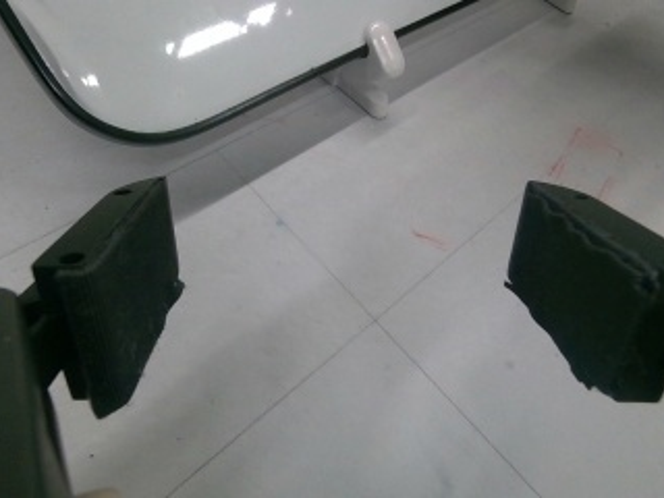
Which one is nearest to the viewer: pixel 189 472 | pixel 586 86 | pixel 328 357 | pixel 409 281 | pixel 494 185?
pixel 189 472

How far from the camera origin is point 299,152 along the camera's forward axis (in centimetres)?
18.8

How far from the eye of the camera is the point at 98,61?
0.128 metres

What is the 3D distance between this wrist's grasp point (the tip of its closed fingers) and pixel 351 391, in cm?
5.9

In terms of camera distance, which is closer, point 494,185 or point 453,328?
point 453,328

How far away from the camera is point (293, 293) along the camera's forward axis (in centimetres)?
15.4

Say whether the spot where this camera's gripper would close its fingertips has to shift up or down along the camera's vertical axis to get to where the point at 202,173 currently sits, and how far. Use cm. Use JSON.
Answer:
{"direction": "up", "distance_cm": 2.5}

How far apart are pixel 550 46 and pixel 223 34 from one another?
20.3 cm

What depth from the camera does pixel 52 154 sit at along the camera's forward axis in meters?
0.168

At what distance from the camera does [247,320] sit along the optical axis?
5.77 inches

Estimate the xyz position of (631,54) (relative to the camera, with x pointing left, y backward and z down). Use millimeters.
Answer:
(-179, -273, -116)

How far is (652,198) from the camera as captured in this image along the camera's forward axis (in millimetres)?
210

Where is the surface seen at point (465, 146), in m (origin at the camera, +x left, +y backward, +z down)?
(-0.061, -0.207, -0.047)

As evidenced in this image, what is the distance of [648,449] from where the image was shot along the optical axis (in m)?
0.147

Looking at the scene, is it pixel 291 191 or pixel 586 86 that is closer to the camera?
pixel 291 191

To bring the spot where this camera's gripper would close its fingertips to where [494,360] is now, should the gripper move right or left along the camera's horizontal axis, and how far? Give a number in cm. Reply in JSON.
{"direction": "right", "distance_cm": 5.4}

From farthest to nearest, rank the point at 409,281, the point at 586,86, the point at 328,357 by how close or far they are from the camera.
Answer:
1. the point at 586,86
2. the point at 409,281
3. the point at 328,357

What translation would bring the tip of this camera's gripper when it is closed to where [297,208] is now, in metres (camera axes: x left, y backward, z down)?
(0.015, -0.065, -0.011)

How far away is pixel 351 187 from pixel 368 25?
0.213ft

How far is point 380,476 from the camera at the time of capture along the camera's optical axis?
129 mm

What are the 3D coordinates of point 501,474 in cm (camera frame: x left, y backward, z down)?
(-5.0, -13.5, 6.7)

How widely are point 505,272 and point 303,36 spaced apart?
0.382 ft

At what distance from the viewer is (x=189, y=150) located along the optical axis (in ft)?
0.588

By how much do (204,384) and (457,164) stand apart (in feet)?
0.453

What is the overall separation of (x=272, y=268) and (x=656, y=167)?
19.6cm

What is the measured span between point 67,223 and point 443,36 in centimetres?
21.0

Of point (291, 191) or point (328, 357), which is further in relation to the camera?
point (291, 191)
